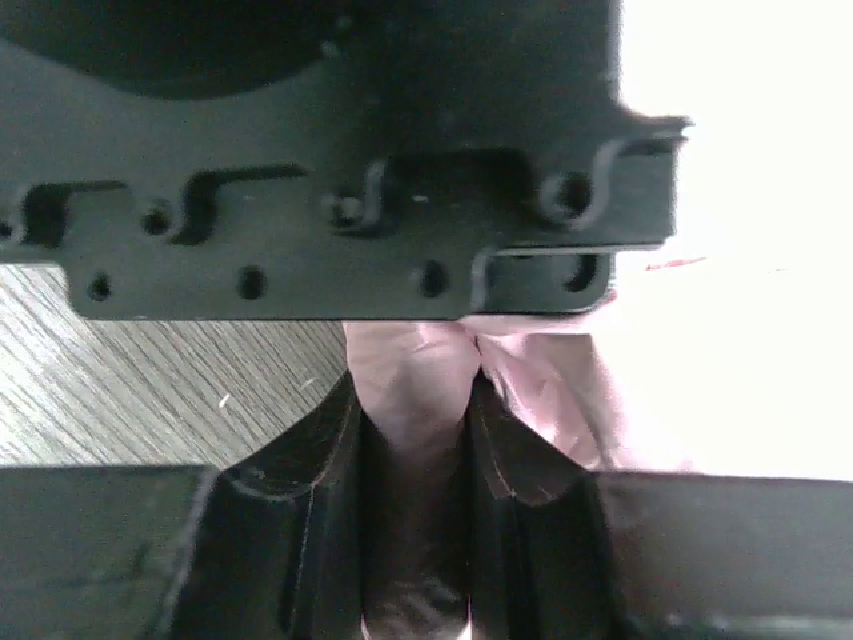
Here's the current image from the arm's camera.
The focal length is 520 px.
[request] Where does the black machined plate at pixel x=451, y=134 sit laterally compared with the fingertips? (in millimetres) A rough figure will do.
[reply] 5 mm to the right, roughly.
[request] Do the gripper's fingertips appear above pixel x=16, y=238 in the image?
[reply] No.
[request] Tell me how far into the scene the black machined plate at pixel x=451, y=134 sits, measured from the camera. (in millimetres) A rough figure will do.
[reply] It's about 46 mm away.
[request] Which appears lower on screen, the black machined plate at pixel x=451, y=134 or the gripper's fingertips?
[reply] In the picture, the gripper's fingertips appear lower than the black machined plate at pixel x=451, y=134.
